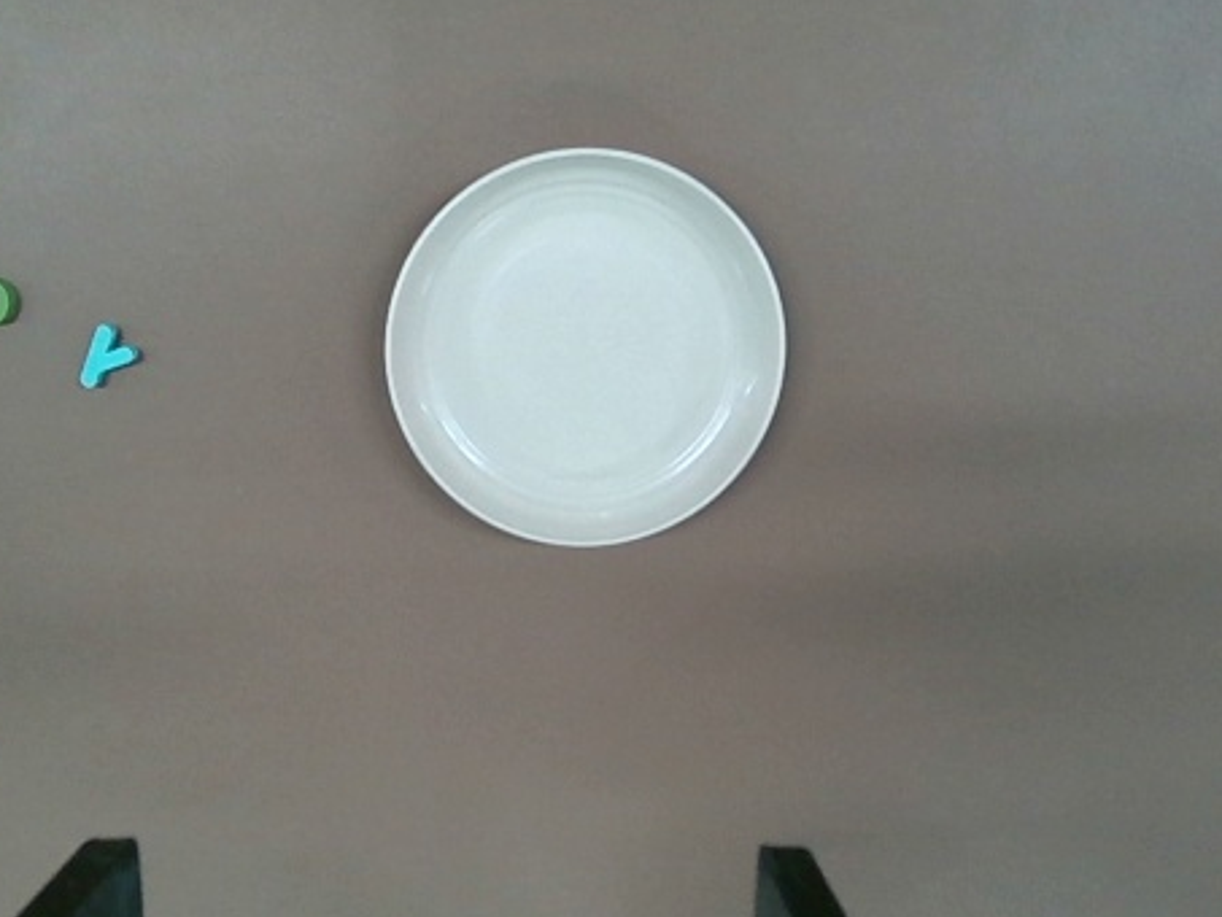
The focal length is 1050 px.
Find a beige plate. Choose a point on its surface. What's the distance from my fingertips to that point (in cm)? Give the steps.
Where the fingertips would meet: at (458, 869), depth ≈ 16.4 cm
Beige plate: at (584, 343), depth ≈ 53.8 cm
Forward = object depth - fingertip depth = 53.8 - 16.4 = 37.4 cm
Right of the fingertips ≈ 4.0 cm
Down from the fingertips ≈ -13.5 cm
Straight-line distance = √(forward² + right² + down²) = √(37.4² + 4.0² + (-13.5)²) = 40.0 cm
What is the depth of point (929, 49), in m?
0.502
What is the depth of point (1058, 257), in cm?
52.6
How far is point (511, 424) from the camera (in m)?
0.549
